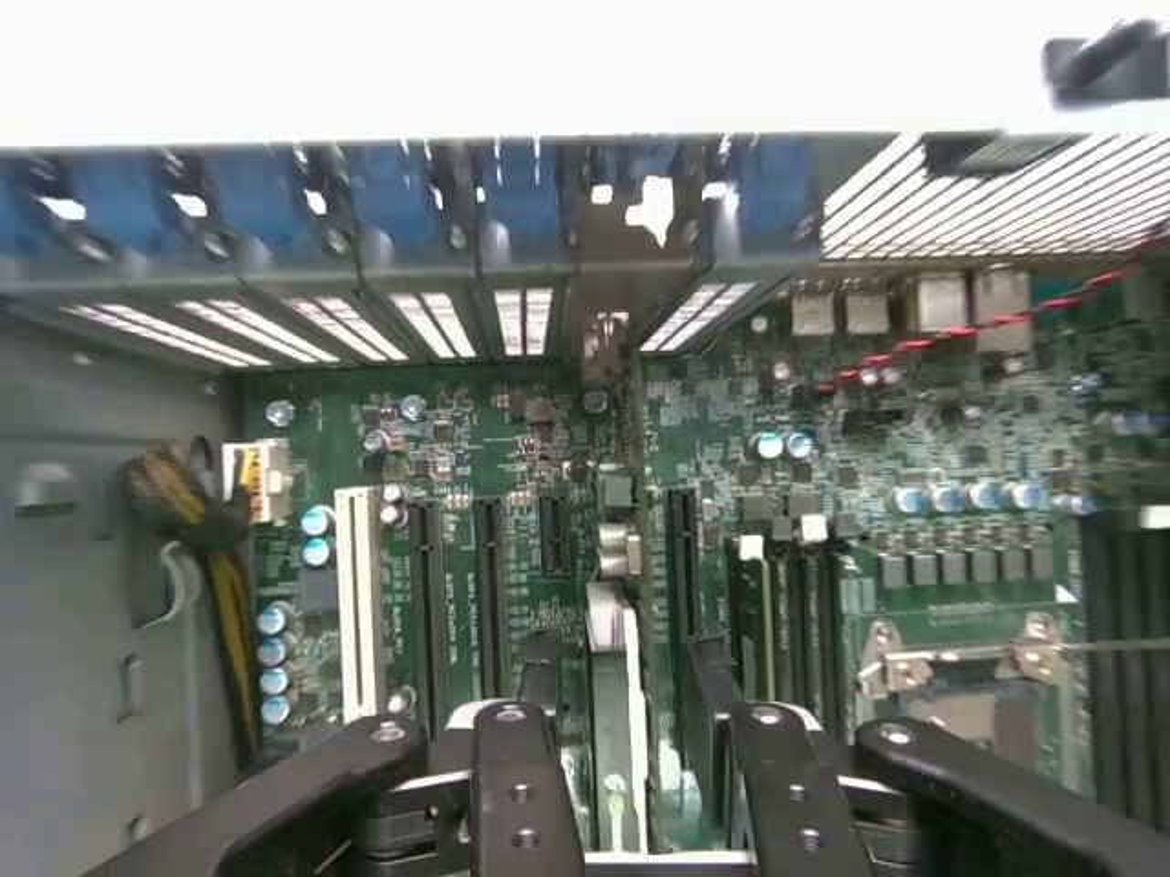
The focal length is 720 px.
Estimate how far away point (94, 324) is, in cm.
14.3
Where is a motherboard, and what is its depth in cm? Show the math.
Location: (854, 507)
Edge pixels: (257, 592), (1082, 547)
Size in pixels = √((1082 - 257)² + (592 - 547)²) = 826 px
Real size ≈ 27.5 cm
Distance = focal length × real size / size in pixels = 720 × 27.5 / 826 = 24.0 cm
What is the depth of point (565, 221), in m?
0.124
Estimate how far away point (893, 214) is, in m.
0.166
